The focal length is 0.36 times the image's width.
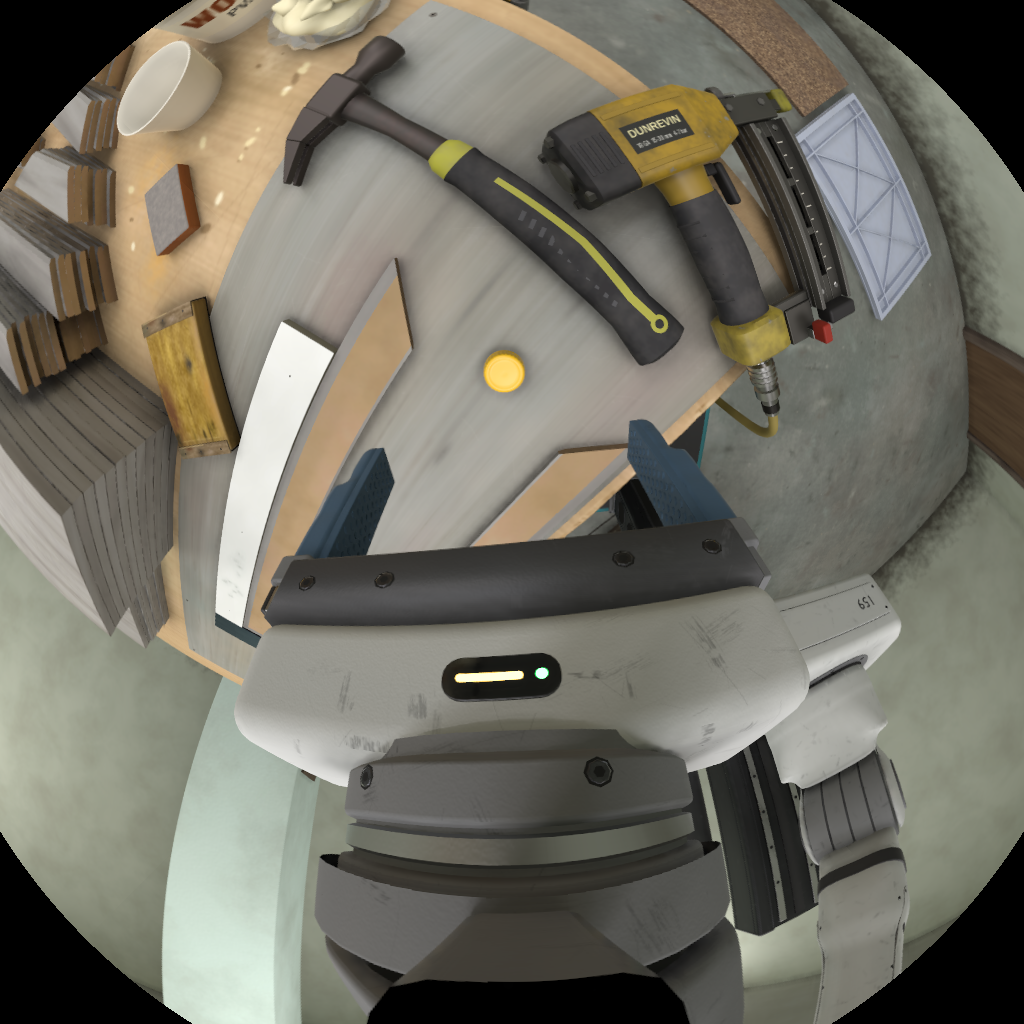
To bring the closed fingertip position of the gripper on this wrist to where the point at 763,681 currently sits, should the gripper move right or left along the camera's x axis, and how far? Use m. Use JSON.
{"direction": "right", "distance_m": 0.043}

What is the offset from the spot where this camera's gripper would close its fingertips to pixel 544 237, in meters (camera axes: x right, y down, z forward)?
(0.023, -0.147, 0.023)

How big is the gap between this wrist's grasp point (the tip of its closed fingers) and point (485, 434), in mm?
144

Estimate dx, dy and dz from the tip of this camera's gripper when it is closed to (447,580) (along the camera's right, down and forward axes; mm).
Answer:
(-11, 42, -89)

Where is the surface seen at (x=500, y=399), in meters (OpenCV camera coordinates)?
(-0.009, -0.090, 0.281)

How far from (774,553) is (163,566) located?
2.311 meters

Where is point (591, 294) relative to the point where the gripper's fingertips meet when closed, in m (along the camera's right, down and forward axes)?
(0.056, -0.118, 0.049)

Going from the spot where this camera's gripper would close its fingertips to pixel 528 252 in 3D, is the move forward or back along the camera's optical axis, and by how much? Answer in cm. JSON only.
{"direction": "forward", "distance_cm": 4.8}

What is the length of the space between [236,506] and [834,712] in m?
0.667

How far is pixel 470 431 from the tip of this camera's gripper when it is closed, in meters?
0.145

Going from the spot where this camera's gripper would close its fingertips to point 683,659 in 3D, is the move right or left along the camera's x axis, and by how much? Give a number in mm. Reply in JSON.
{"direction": "right", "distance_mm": 30}

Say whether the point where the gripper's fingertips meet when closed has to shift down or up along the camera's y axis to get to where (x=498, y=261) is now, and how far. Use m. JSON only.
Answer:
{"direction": "up", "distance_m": 0.148}

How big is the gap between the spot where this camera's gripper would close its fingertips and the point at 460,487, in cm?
17.6

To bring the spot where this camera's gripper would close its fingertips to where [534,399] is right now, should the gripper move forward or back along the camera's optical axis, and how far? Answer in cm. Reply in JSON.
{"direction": "forward", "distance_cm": 12.0}

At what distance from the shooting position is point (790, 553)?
1.591m

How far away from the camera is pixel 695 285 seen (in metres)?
0.219

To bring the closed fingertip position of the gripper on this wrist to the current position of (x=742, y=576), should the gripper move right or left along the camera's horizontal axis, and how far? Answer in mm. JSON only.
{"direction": "right", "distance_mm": 49}

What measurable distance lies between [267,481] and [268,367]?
0.119 m

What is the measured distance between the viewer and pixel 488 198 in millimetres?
169

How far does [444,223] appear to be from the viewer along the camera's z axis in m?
0.194
